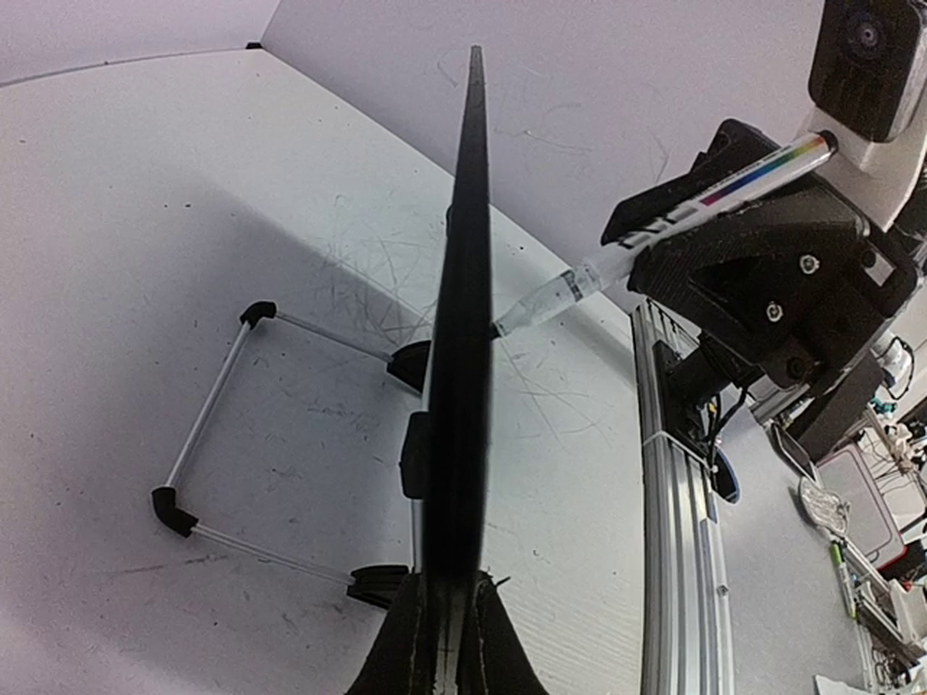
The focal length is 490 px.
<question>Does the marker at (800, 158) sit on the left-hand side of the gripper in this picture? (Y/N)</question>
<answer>N</answer>
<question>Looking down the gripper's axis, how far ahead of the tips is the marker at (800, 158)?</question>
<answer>7.0 centimeters</answer>
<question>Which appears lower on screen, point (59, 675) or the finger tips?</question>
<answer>point (59, 675)</answer>
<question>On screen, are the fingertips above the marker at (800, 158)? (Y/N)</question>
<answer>N</answer>
